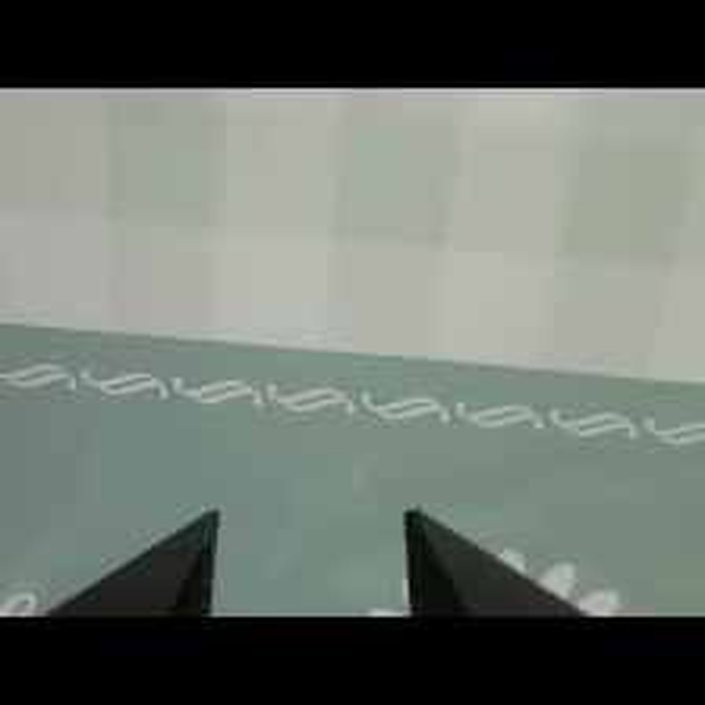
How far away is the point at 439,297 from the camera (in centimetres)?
26.7

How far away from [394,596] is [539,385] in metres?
0.11

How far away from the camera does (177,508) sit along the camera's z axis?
0.30 meters

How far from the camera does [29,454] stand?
29.0cm

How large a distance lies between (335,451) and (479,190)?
11.2cm

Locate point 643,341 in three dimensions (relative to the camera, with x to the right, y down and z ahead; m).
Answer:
(0.127, -0.019, 0.271)

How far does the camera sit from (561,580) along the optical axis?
300 millimetres

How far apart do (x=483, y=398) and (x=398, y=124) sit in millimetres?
106

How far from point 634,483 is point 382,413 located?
0.342ft

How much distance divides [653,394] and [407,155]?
131 mm

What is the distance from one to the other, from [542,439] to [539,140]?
0.365 feet

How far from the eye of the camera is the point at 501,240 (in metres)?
0.26

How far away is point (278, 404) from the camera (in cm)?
28.1

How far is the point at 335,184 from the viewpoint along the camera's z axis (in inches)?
10.06

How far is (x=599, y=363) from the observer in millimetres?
274

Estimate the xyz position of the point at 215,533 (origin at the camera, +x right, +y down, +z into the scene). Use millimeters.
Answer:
(-23, 36, 183)

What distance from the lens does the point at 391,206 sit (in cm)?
25.8

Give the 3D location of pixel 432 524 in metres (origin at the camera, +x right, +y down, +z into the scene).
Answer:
(0.032, 0.034, 0.185)
